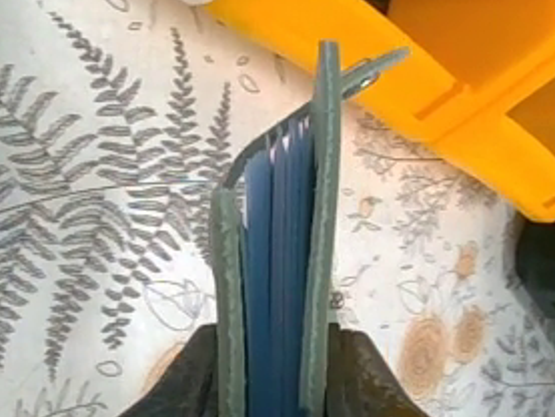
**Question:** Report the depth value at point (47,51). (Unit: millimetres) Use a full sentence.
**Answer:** From where the picture was taken, point (47,51) is about 237 millimetres away.

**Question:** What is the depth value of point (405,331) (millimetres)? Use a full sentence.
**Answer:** The depth of point (405,331) is 384 millimetres.

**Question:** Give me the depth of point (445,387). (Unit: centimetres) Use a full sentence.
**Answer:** Point (445,387) has a depth from the camera of 42 centimetres.

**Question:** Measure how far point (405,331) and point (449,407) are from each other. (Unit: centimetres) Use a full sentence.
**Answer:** Measured in 3D, the distance from point (405,331) to point (449,407) is 6 centimetres.

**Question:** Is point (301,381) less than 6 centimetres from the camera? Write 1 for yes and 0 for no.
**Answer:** 0

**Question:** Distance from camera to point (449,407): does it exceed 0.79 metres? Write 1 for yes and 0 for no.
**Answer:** 0

